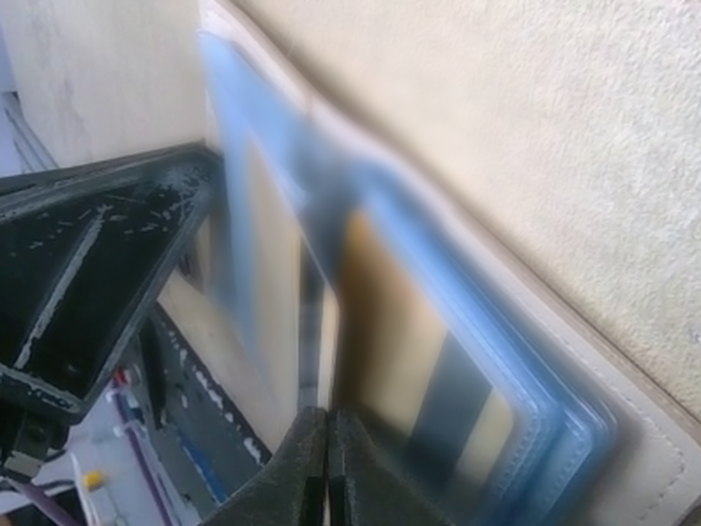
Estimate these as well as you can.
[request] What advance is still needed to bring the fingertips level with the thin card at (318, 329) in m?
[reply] 0.017 meters
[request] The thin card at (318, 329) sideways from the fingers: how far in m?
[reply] left: 0.002 meters
